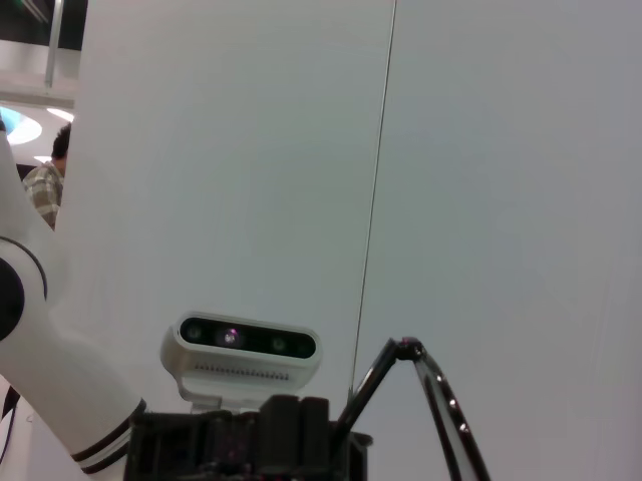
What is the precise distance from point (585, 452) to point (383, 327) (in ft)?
0.845

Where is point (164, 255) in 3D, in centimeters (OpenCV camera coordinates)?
(-19.3, 1.5, 71.7)

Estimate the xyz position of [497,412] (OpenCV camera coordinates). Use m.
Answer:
(0.189, 0.190, 0.683)

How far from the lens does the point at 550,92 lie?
70.3 centimetres

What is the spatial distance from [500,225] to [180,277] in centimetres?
37.5

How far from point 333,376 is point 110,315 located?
0.268 meters

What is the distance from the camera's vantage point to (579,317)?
2.240ft

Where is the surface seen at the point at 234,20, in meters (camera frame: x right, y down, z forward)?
(-0.113, -0.268, 0.738)

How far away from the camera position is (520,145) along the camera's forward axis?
701mm

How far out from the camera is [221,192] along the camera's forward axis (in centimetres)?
72.0

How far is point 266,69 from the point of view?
729 millimetres

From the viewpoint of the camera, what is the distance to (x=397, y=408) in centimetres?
68.8

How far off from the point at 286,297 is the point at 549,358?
0.993 feet

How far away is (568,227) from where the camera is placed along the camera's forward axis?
690 millimetres

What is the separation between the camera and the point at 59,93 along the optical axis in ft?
11.875

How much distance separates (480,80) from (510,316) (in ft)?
0.899

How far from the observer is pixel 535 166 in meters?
0.698

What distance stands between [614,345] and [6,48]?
422.3 centimetres
